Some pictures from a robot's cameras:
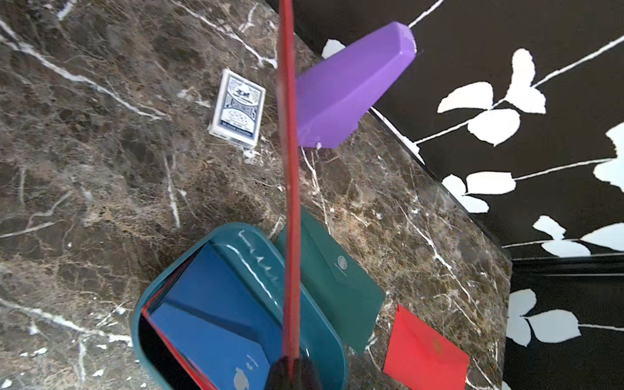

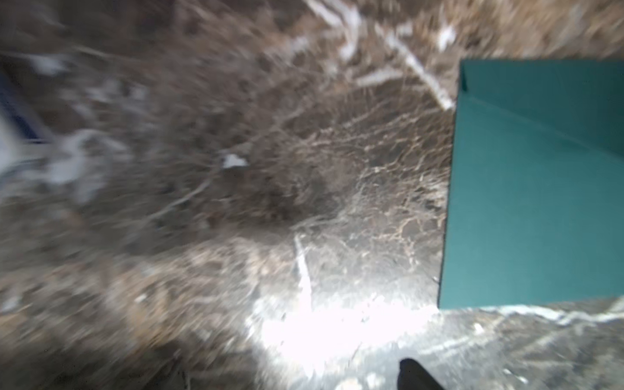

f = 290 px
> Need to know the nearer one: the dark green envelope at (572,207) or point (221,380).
point (221,380)
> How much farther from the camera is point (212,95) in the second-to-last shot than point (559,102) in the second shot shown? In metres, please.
0.262 meters
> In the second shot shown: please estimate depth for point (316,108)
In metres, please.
0.123 meters
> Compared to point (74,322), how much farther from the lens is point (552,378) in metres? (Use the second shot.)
0.056 meters
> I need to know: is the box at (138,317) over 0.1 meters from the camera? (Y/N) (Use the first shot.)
Y
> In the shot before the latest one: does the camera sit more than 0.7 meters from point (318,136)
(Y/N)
N
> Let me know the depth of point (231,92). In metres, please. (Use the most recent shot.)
0.116 meters
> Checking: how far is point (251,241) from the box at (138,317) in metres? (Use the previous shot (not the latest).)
0.137 meters
